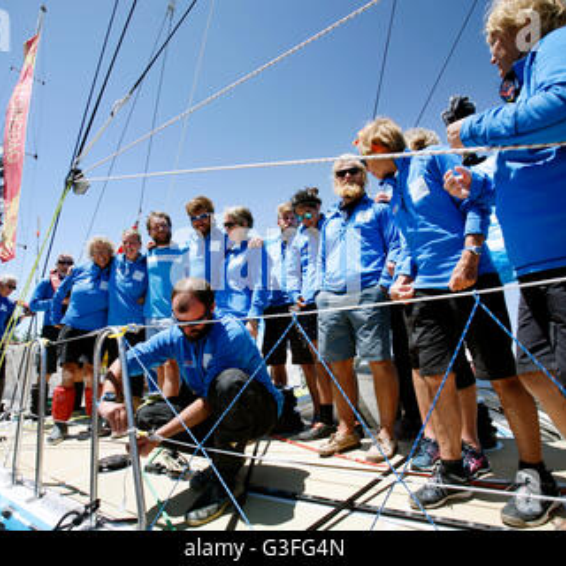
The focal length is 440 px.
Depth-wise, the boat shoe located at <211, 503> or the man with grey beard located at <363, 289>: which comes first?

the boat shoe

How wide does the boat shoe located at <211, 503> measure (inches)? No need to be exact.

4 in

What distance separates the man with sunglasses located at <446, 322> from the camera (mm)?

1678 mm

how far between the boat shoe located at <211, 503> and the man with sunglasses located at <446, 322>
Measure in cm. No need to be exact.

113 cm

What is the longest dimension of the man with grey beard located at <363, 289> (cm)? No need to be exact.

160 cm

